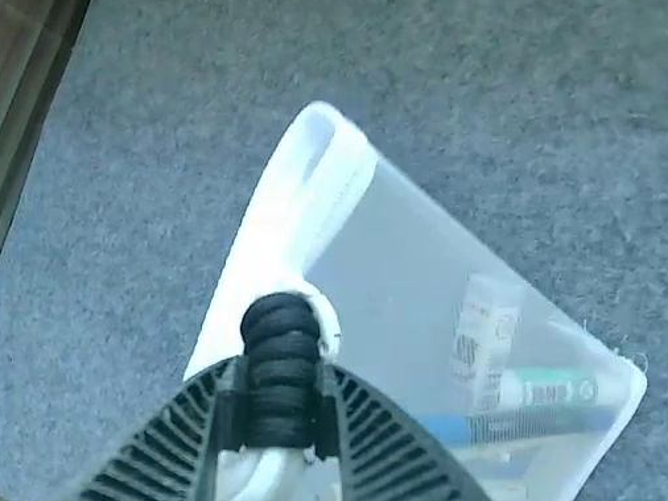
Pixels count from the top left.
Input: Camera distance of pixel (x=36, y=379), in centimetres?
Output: ~50.4 centimetres
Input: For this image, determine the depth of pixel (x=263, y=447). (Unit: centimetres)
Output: ~12.2 centimetres
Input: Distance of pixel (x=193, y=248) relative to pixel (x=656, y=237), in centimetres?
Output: ~30.4 centimetres
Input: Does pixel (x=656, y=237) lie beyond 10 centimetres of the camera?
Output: Yes
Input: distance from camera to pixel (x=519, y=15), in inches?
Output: ~14.2 inches
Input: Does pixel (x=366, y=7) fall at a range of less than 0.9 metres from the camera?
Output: Yes
